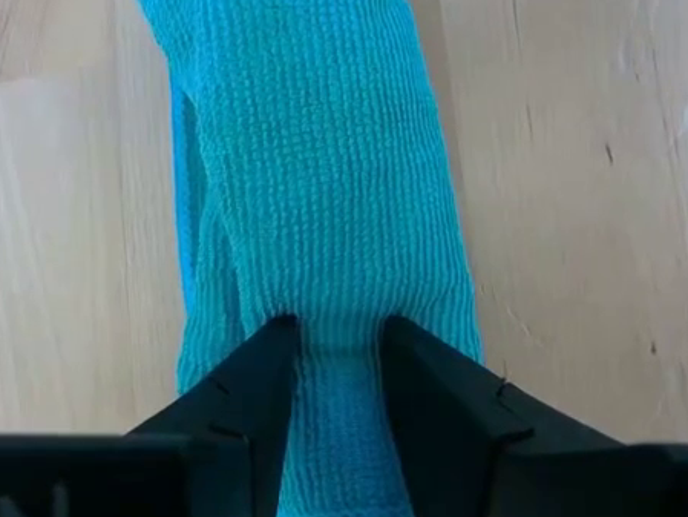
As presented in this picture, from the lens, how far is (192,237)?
0.124m

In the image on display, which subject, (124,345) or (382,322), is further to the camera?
(124,345)

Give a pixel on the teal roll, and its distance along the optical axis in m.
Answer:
(328,307), 0.104 m

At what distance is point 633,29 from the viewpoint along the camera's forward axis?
125 millimetres

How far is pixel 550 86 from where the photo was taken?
12.6 centimetres

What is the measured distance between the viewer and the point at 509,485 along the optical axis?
58 mm

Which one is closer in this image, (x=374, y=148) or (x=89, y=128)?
(x=374, y=148)

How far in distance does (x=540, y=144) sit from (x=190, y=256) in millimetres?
91

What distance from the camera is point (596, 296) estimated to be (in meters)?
0.122

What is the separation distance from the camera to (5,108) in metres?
0.144

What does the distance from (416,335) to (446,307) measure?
0.062ft

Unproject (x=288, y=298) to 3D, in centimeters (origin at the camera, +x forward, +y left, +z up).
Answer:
(10.3, 1.2, -0.8)

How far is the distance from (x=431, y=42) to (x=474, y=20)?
1.2 centimetres

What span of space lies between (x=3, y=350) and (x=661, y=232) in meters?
0.178

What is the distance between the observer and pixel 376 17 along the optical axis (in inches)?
4.44

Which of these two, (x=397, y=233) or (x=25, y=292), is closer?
(x=397, y=233)

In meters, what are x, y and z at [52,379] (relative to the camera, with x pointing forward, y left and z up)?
(0.135, 0.084, -0.035)

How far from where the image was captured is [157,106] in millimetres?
138
